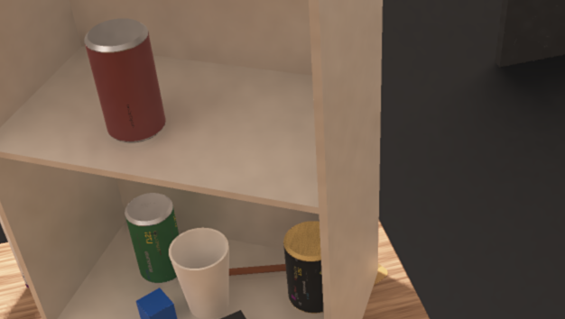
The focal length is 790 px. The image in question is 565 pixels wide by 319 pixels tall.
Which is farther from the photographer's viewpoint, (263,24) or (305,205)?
(263,24)

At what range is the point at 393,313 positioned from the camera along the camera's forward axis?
42.13 inches

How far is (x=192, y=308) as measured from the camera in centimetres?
106.4

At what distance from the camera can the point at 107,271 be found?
3.789ft

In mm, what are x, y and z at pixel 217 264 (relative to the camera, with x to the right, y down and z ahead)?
(-83, 134, 1002)

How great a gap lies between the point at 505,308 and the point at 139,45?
5.203 ft

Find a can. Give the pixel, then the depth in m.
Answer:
(304, 267), 1.008 m

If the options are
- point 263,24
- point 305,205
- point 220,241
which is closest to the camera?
point 305,205

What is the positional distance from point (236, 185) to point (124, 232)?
468mm

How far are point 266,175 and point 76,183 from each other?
0.38 m

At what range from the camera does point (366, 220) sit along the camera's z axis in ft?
3.22

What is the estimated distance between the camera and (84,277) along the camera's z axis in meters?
1.14

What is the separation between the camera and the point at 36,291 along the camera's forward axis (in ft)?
3.38

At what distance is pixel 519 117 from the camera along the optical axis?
2.77 m

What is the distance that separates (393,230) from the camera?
237.1 centimetres

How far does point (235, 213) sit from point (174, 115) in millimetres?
281

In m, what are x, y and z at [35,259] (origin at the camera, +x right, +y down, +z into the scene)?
(-0.319, 0.130, 1.019)

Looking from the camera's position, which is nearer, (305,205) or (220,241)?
(305,205)
